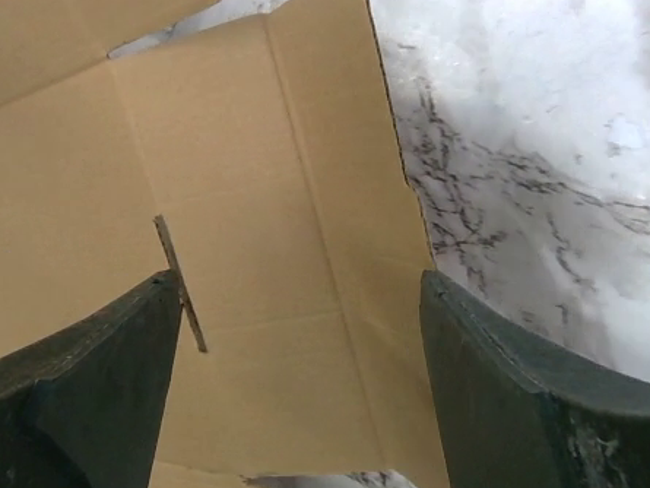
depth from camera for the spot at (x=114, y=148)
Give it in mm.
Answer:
around 230mm
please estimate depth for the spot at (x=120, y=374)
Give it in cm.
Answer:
around 10.6cm
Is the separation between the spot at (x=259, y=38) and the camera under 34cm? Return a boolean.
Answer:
true
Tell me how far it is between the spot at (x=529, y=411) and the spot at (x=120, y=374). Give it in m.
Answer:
around 0.071m
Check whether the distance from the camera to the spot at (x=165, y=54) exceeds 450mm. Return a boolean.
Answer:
false
